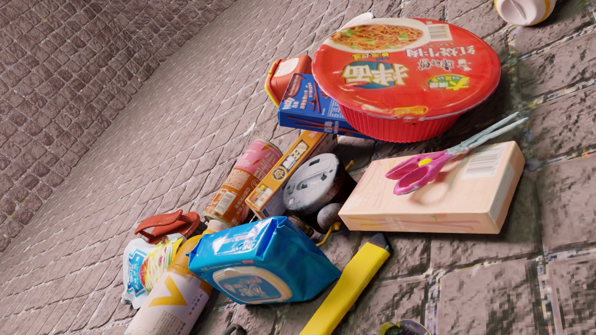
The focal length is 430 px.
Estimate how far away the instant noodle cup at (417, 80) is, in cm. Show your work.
Edge pixels: (312, 72), (501, 72)
Actual span across the line of sight ~ 20.8 cm
Span in pixels = 501 - 312 = 189 px
Depth = focal length * actual span / span in pixels = 430 * 20.8 / 189 = 47.3 cm
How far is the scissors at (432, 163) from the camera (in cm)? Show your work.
Edge pixels: (392, 179), (527, 117)
Actual span across the line of sight ~ 13.6 cm
Span in pixels = sqrt((527 - 392)**2 + (179 - 117)**2) = 149 px
Depth = focal length * actual span / span in pixels = 430 * 13.6 / 149 = 39.2 cm
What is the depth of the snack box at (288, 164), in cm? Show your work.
Edge pixels: (330, 133), (258, 219)
Actual span across the line of sight ~ 14.6 cm
Span in pixels = sqrt((330 - 258)**2 + (219 - 133)**2) = 112 px
Depth = focal length * actual span / span in pixels = 430 * 14.6 / 112 = 56.1 cm
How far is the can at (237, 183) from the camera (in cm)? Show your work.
Edge pixels: (272, 143), (219, 221)
Actual span across the line of sight ~ 14.2 cm
Span in pixels = sqrt((272 - 219)**2 + (221 - 143)**2) = 94 px
Depth = focal length * actual span / span in pixels = 430 * 14.2 / 94 = 65.0 cm
